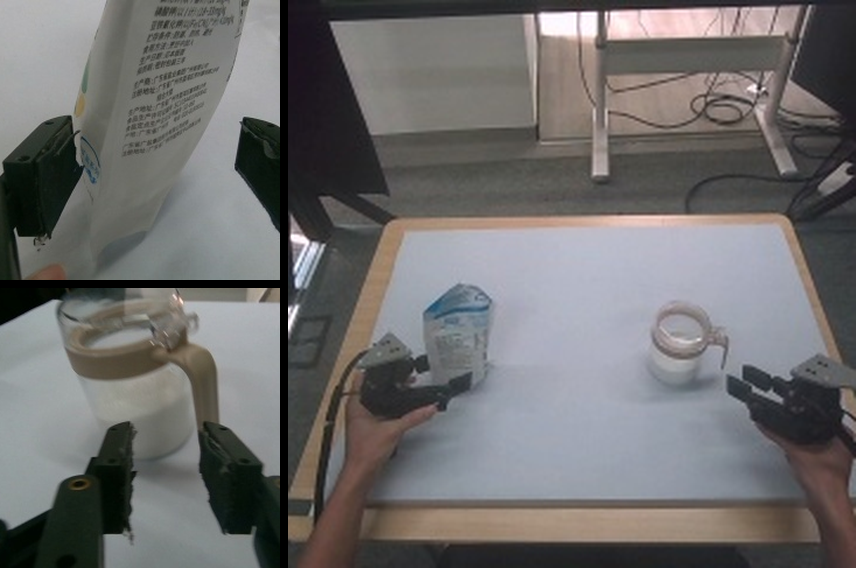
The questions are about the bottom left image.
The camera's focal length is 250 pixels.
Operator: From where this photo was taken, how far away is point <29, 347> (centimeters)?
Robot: roughly 41.6 cm
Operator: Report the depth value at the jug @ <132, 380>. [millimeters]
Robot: roughly 145 mm
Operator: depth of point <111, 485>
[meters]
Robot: roughly 0.075 m
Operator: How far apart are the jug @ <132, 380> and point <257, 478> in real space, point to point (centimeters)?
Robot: roughly 9.2 cm
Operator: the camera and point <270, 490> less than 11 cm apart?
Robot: yes
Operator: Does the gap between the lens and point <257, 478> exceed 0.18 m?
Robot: no
